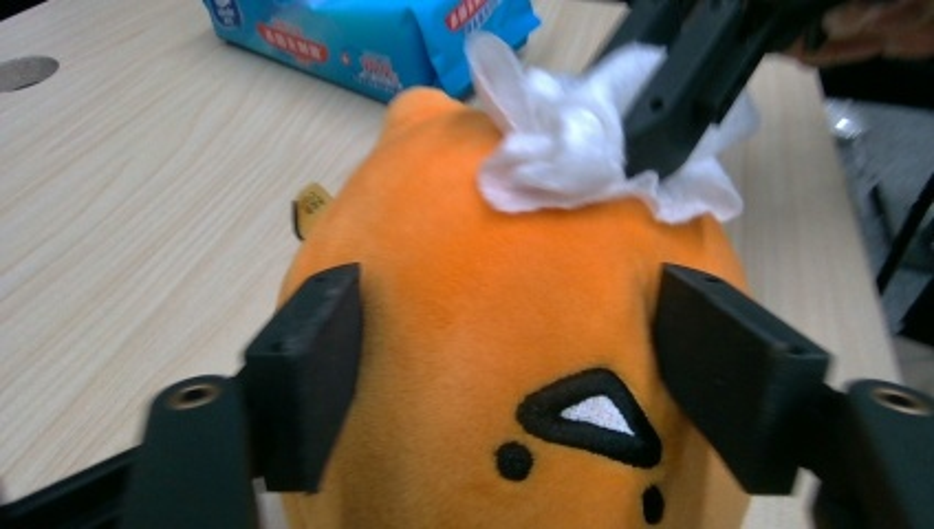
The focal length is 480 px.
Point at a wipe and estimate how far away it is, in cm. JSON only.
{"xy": [556, 166], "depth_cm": 9.9}
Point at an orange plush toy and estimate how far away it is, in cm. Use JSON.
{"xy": [516, 428], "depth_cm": 7.8}
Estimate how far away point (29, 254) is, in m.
0.218
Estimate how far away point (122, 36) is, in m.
0.355
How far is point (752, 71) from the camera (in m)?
0.108
